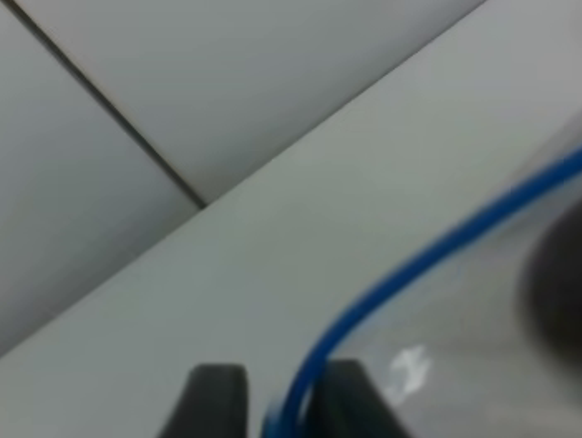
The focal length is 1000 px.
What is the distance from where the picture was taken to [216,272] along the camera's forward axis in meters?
0.382

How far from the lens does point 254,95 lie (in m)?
0.412

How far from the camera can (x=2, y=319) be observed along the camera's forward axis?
445 millimetres

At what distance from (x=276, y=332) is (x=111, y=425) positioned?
7.2 cm

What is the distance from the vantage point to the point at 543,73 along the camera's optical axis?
35.9 cm

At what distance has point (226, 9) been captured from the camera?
370mm

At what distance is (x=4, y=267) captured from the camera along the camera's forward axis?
0.421 meters

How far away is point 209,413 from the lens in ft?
0.345

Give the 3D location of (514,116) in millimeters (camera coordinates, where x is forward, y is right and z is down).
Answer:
(356, 78, -36)

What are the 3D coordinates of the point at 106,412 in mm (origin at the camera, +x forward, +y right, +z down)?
(375, -69, 72)

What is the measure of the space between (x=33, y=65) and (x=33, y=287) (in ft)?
0.413

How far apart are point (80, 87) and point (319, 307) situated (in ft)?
0.391

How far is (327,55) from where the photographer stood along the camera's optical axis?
414 millimetres

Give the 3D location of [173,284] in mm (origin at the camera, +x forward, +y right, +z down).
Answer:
(389, -46, 25)

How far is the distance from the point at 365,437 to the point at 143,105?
29.7 cm

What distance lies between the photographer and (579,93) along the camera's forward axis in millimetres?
349

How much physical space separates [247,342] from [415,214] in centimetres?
7.5
